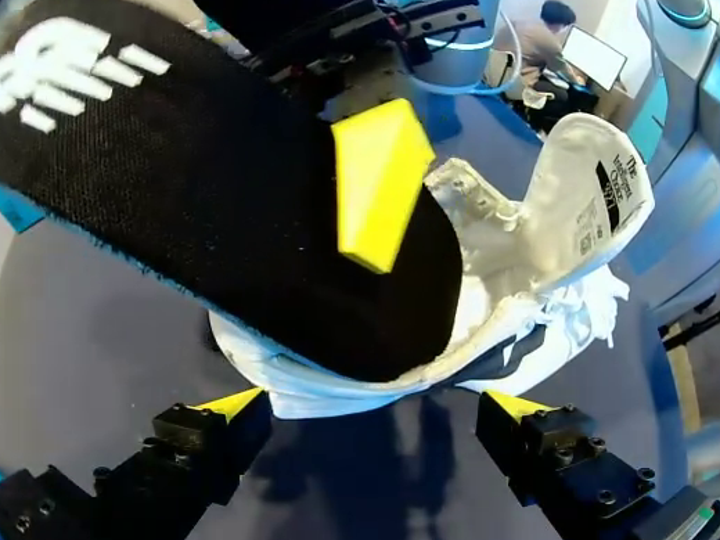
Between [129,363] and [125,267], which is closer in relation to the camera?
[129,363]

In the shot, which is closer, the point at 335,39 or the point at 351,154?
the point at 351,154

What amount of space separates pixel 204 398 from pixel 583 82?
2.560 meters

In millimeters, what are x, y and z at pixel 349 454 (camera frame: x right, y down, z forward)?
(-8, 118, 160)

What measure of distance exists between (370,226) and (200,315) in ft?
0.635

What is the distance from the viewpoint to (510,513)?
5.26 inches

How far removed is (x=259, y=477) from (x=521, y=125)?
1.847ft

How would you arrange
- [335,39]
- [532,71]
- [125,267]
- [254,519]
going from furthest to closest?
[532,71], [125,267], [254,519], [335,39]

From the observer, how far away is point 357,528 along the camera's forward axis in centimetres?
13.3

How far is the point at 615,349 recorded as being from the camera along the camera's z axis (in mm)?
200

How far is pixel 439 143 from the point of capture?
333mm

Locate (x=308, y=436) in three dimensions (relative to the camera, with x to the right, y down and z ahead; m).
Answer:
(-0.035, 0.107, 0.165)

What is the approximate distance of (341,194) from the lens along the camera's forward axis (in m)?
0.065

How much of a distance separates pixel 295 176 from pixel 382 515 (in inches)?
7.68

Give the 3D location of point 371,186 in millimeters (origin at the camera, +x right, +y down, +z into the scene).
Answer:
(3, -19, 64)

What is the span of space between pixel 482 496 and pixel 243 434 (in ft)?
0.560

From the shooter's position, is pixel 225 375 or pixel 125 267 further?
pixel 125 267

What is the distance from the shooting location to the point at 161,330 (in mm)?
194

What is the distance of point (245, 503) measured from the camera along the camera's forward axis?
0.136 m

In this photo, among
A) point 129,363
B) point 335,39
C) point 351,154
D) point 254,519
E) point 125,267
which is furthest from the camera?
point 125,267

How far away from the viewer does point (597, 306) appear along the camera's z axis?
5.29 inches

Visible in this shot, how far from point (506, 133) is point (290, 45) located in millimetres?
388

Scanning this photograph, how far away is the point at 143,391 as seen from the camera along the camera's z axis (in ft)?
0.546
